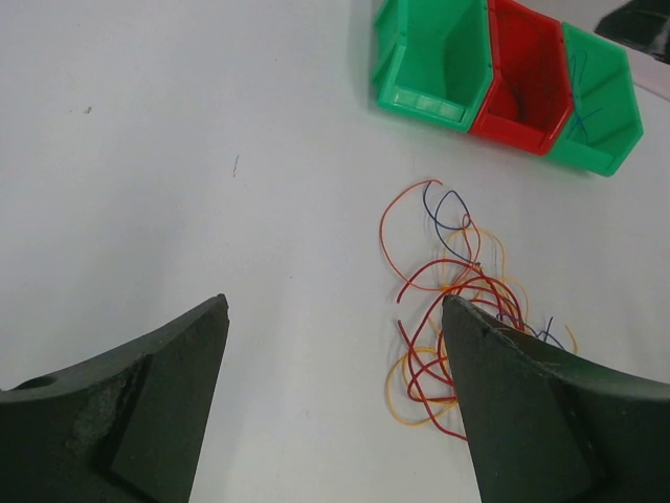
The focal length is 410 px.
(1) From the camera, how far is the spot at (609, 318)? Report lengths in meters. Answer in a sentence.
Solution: The distance between the lens and the spot at (609, 318) is 0.527 m.
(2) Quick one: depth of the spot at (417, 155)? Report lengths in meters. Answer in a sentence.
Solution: The estimated depth of the spot at (417, 155) from the camera is 0.493 m.
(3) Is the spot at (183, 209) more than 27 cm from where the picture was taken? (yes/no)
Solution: Yes
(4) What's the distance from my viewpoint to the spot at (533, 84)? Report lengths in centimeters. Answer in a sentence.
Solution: The spot at (533, 84) lies at roughly 54.9 cm from the camera.
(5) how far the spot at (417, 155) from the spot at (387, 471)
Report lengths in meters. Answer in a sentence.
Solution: distance from the spot at (417, 155) to the spot at (387, 471) is roughly 0.343 m
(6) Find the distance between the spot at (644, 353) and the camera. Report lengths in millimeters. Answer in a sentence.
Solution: Relative to the camera, the spot at (644, 353) sits at a depth of 530 mm.
